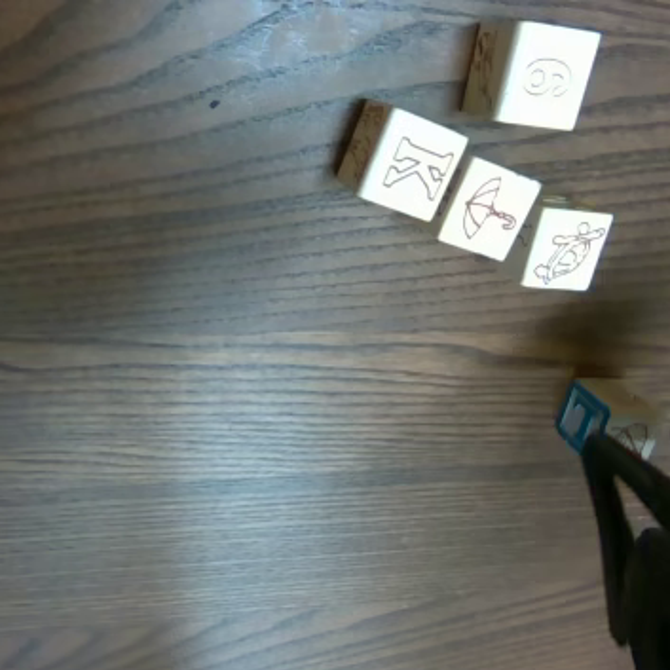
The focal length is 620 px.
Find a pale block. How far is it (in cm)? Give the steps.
Pixel: (399, 164)
Edge pixels: (351, 142), (448, 180)
Size in the image = √((448 − 351)² + (180 − 142)²) = 104 px
True size ≈ 3.6 cm
Distance = focal length × true size / size in the image = 620 × 3.6 / 104 = 21.5 cm
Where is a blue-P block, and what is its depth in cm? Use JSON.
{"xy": [585, 410], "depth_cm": 28.0}
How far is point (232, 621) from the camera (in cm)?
32.1
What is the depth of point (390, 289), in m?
0.25
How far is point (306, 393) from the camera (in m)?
0.27
